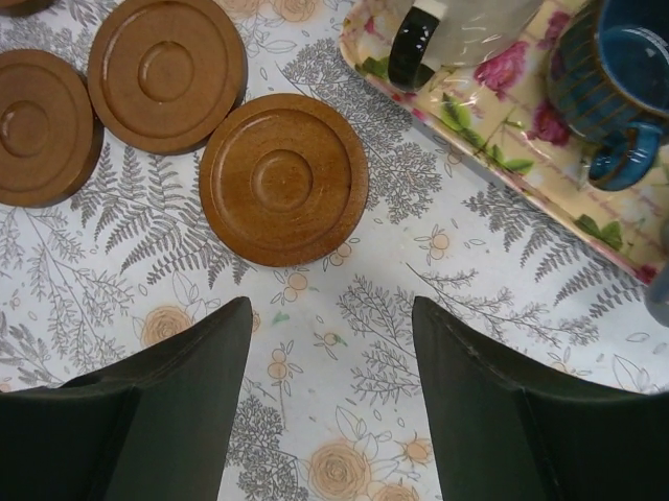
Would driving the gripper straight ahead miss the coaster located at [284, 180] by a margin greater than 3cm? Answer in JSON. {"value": true}
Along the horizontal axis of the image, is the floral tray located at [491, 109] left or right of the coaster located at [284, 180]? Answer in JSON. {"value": "right"}
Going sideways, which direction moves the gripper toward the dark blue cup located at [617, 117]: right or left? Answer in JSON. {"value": "right"}
